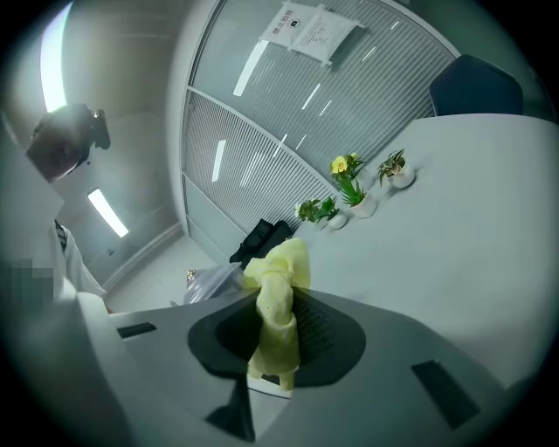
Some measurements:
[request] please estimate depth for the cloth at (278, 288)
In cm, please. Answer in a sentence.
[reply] The z-distance from the camera to the cloth at (278, 288) is 9.2 cm.
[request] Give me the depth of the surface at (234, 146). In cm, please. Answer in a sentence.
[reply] Along the camera's viewing axis, the surface at (234, 146) is 97.3 cm out.
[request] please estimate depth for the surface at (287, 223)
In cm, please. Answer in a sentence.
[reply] The camera is separated from the surface at (287, 223) by 115.2 cm.
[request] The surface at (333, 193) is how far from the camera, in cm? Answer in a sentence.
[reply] The surface at (333, 193) appears at a camera distance of 80.2 cm.
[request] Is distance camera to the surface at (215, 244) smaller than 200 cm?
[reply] No
